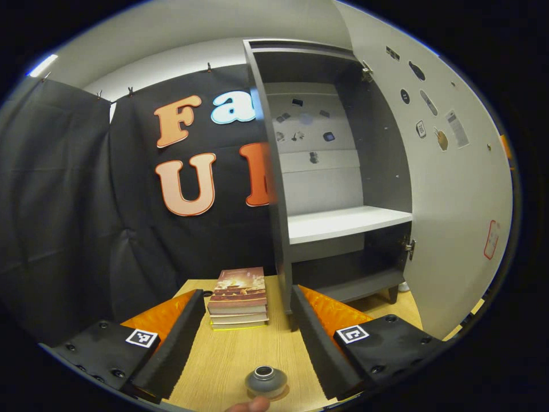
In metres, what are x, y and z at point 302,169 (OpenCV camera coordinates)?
(0.105, -0.149, 0.643)

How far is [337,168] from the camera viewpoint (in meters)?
0.66

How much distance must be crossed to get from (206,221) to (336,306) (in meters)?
0.78

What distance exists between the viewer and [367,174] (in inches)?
24.05

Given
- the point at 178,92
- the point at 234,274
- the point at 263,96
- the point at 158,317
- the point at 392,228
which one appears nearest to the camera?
the point at 158,317

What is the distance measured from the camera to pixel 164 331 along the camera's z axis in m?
0.06

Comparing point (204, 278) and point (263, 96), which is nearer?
point (263, 96)

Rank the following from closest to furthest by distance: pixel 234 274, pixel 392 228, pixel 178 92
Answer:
pixel 392 228, pixel 234 274, pixel 178 92

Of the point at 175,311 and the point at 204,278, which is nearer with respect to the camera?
the point at 175,311

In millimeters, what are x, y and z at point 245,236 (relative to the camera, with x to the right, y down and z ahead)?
(-130, 157, 820)

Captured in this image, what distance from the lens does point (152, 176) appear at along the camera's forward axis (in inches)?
30.45

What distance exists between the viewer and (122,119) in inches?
27.05

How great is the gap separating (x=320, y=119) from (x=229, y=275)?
76.5 cm

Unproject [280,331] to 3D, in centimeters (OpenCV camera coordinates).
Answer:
(3.8, 41.6, 42.4)

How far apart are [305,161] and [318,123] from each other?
0.19 meters

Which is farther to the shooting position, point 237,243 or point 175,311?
point 237,243

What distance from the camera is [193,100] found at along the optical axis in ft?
2.52

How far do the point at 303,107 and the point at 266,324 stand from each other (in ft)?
2.91

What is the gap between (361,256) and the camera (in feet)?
1.94

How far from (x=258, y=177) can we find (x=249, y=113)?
0.38 m

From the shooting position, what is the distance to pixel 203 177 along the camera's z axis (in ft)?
2.57

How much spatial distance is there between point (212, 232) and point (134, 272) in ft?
1.72

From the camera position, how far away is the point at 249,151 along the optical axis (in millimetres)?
773
